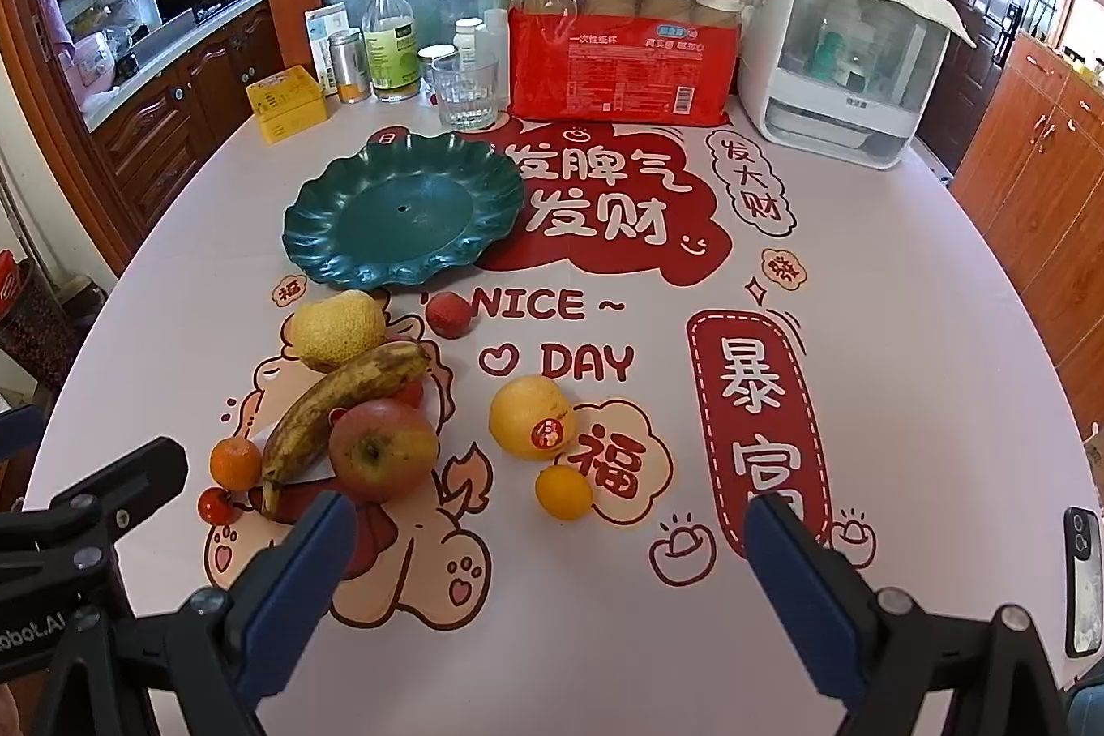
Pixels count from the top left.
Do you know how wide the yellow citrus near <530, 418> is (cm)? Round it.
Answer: 5 cm
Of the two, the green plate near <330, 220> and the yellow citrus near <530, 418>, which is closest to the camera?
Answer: the yellow citrus
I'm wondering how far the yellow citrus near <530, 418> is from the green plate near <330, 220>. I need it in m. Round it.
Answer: 0.32 m
